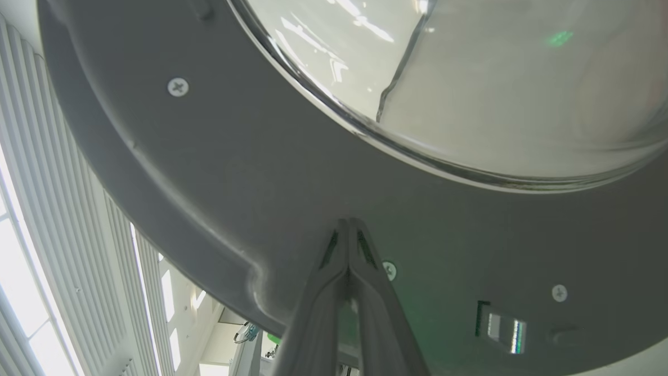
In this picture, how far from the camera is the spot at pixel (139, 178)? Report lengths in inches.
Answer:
3.8 in
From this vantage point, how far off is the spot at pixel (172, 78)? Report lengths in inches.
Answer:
4.0 in
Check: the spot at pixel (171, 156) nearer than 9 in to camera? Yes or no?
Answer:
yes
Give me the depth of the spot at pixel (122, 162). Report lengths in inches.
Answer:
3.8 in
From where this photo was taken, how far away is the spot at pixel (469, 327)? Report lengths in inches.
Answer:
4.0 in
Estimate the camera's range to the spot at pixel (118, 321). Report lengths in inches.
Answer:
70.7 in
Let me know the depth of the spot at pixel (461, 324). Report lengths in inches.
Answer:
4.0 in
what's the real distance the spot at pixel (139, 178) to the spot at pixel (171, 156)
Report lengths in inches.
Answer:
0.5 in
